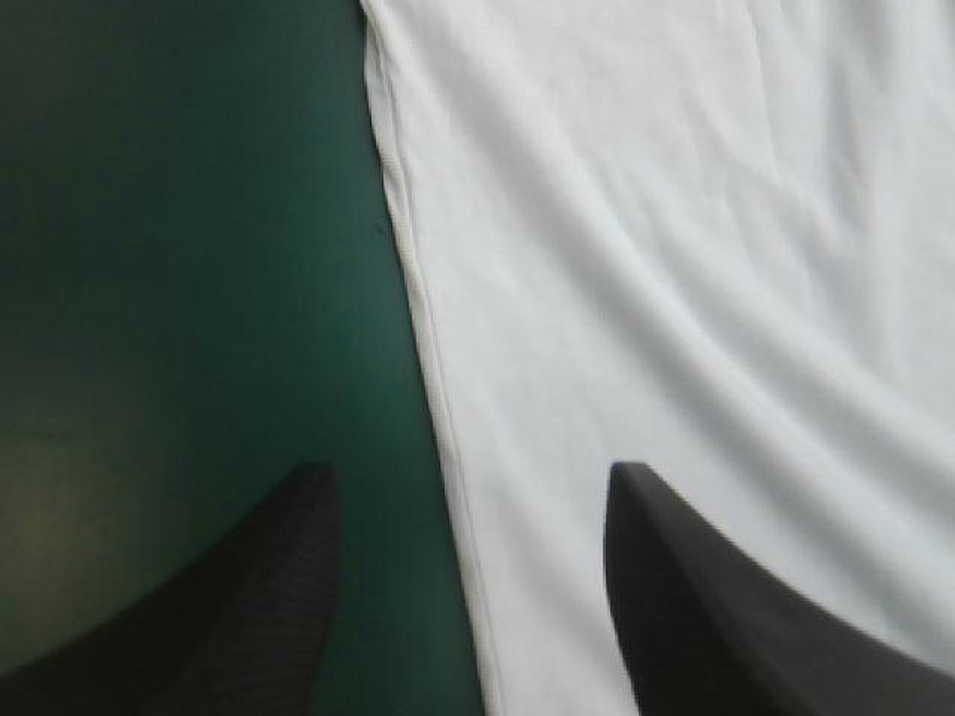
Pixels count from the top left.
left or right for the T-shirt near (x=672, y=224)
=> I'd say right.
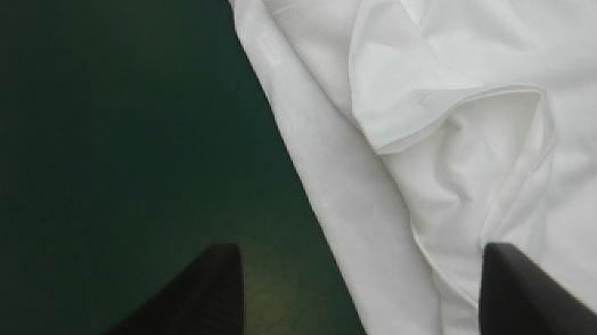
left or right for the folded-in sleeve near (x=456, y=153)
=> I'd say right.
